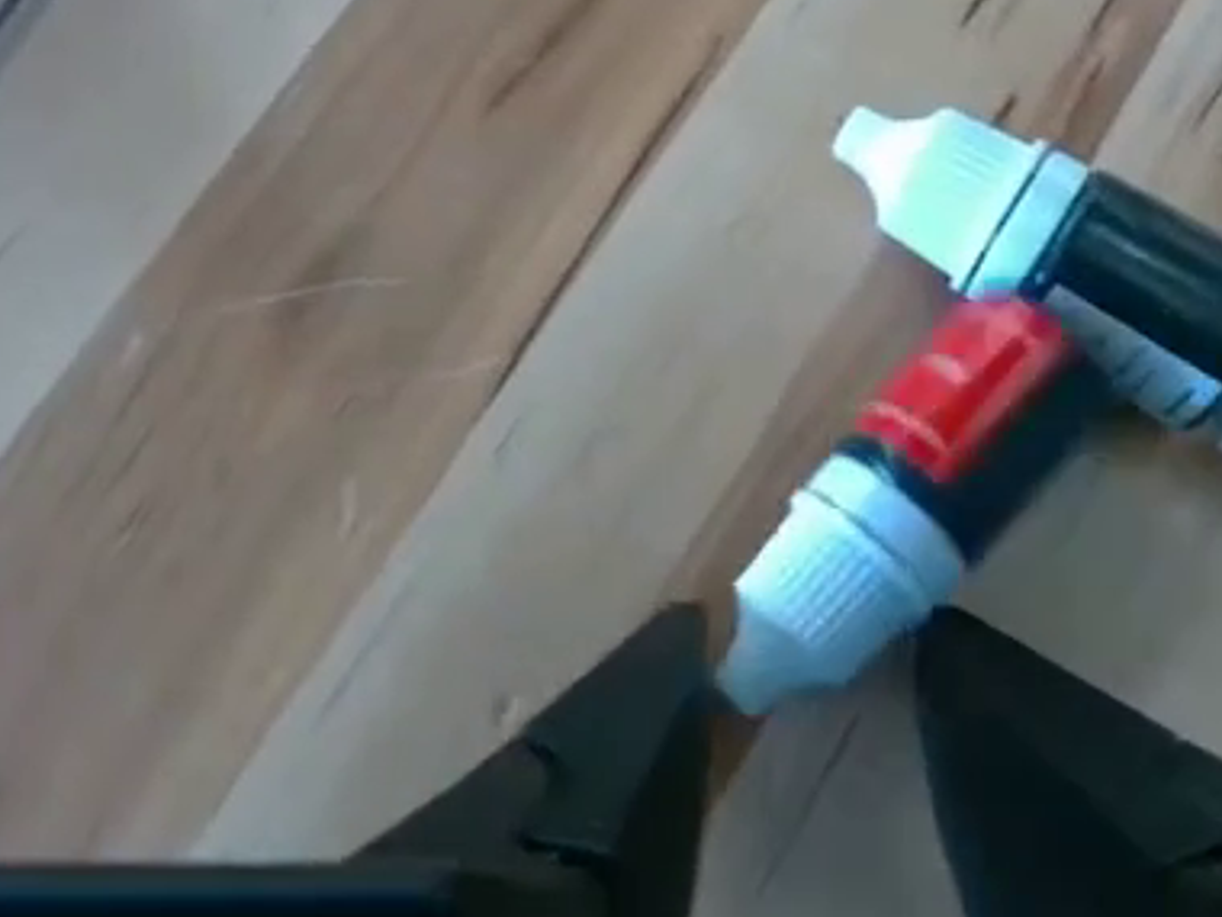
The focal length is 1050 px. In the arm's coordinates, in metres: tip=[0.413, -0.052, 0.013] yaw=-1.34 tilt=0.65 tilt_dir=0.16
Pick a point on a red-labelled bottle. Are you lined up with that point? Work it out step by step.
Red-labelled bottle: pixel (937, 452)
Spot straight below the gripper: (830, 661)
Gap right in the image ≈ 0.008 m
Gap up in the image ≈ 0.019 m
Image right, in the arm's axes = (cos(yaw), sin(yaw)) = (cos(-1.34), sin(-1.34)) = (0.229, -0.973)
Image up, in the arm's axes = (-sin(yaw), cos(yaw)) = (0.973, 0.229)
Move = gap right × image right + gap up × image up = 0.008 × (0.229, -0.973) + 0.019 × (0.973, 0.229) = (0.020, -0.003) m
Goal = tip + move = (0.413, -0.052) + (0.020, -0.003) = (0.433, -0.055) m
Length of the move = √(0.020² + (-0.003)²) = 0.02022 m
Lined up (within 0.02 m)? 0.02022 ≥ 0.02, so no
